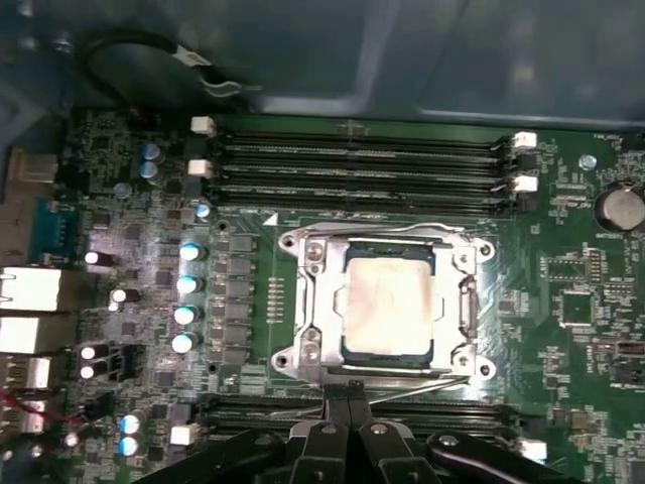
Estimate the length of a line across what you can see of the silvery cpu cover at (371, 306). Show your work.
Actual size ~ 8.4 cm
Edges: (295, 306), (478, 306)
Size in the image = 478 - 295 = 183 px
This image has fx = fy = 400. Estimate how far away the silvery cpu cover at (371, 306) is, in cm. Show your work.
Depth = focal length * actual size / size in the image = 400 * 8.4 / 183 = 18.4 cm
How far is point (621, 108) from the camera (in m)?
0.180
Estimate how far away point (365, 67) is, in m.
0.158
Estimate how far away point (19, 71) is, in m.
0.132
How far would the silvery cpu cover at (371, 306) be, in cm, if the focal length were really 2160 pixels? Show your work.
Depth = focal length * actual size / size in the image = 2160 * 8.4 / 183 = 99.1 cm
